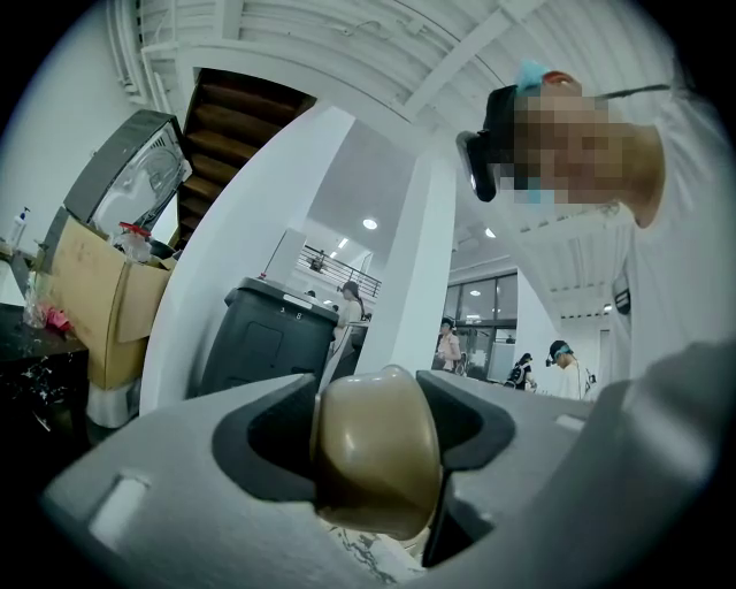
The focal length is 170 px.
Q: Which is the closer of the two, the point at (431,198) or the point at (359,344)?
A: The point at (431,198).
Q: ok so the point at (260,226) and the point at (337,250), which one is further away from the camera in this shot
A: The point at (337,250).
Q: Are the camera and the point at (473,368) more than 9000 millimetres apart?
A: No.
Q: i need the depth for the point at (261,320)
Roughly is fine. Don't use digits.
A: Six hundred sixty-nine millimetres.
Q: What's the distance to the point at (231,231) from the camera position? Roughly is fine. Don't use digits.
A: Six hundred sixty-five millimetres.
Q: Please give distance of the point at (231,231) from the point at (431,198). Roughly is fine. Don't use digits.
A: Nine hundred eighty-nine millimetres.
